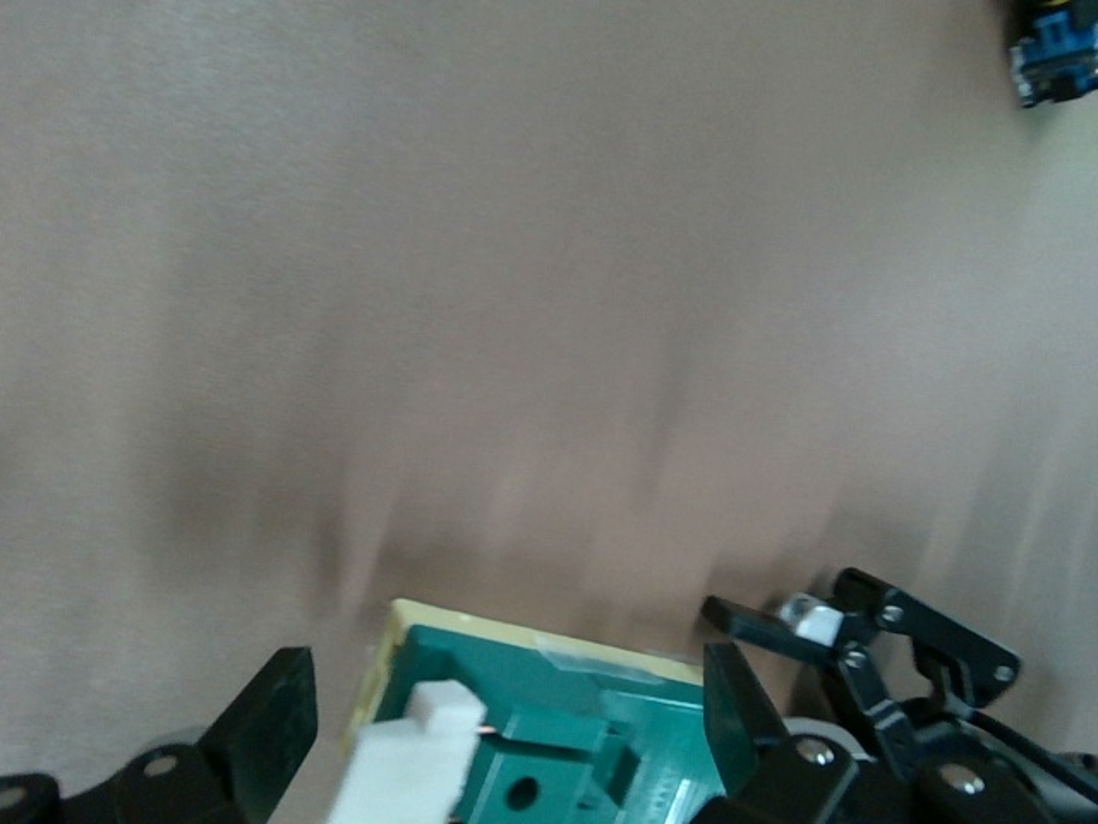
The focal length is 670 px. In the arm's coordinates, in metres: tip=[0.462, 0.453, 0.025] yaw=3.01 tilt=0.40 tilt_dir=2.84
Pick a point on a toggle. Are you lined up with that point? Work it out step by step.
Toggle: pixel (412, 756)
Spot straight below the gripper: (504, 649)
Offset right in the picture ≈ -0.028 m
Offset up in the picture ≈ -0.006 m
Picture right, in the arm's axes = (cos(yaw), sin(yaw)) = (cos(3.01), sin(3.01)) = (-0.991, 0.131)
Picture up, in the arm's axes = (-sin(yaw), cos(yaw)) = (-0.131, -0.991)
Move = offset right · picture right + offset up · picture up = -0.028 · (-0.991, 0.131) + (-0.006) · (-0.131, -0.991) = (0.029, 0.002) m
Goal = tip + move = (0.462, 0.453) + (0.029, 0.002) = (0.491, 0.455) m
Length of the move = √(0.029² + 0.002²) = 0.029 m
Lined up (within 0.02 m)? 0.029 ≥ 0.02, so no
